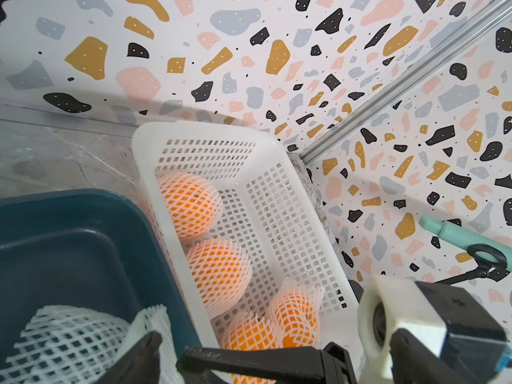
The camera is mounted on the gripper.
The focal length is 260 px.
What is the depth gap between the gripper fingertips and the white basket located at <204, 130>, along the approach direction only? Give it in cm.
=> 27.0 centimeters.
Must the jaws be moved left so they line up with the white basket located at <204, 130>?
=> yes
